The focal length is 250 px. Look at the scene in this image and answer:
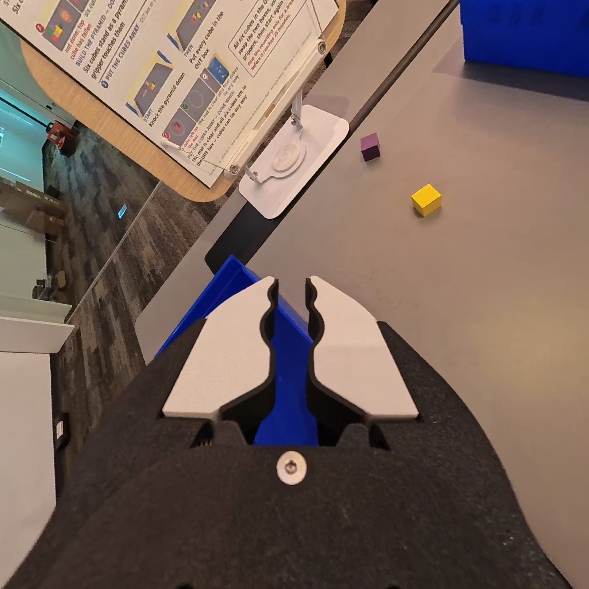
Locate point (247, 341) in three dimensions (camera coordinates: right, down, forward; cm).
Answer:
(-1.6, 1.6, 8.4)

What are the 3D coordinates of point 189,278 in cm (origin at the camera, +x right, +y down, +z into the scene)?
(-24.3, -3.8, 57.2)

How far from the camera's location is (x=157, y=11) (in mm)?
266

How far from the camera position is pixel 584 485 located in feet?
0.695

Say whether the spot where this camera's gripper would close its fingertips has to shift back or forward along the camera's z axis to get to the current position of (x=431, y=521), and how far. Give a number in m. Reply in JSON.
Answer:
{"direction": "back", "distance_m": 0.101}

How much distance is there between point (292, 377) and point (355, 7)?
236.4 cm

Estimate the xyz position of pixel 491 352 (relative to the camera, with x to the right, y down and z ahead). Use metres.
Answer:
(0.212, 0.062, 0.266)

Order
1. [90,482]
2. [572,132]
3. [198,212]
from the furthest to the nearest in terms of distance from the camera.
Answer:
[198,212] > [572,132] > [90,482]

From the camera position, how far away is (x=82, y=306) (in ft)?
8.841

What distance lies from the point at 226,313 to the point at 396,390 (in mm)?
66

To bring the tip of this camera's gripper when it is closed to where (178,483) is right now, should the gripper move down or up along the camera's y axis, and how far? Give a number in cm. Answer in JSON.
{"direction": "down", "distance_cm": 4.3}

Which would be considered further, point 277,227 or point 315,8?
point 277,227

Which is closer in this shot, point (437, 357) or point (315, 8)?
point (437, 357)

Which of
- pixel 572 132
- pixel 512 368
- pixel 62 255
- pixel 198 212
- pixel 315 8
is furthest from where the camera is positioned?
pixel 62 255

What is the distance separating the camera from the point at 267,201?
498 millimetres

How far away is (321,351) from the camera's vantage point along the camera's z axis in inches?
3.21

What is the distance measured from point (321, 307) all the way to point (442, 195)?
329 mm

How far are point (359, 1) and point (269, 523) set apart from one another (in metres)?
2.513

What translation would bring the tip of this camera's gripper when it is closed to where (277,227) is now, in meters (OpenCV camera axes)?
(-0.031, -0.121, 0.327)

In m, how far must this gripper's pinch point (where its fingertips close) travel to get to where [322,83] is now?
0.567

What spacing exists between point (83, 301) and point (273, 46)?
10.970 feet

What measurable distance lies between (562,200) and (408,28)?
410 mm

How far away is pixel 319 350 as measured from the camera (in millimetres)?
82

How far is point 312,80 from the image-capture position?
161.4 centimetres

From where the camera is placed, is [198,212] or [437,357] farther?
[198,212]

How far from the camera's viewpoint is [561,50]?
27.7cm

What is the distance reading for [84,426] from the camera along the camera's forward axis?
203.5 cm
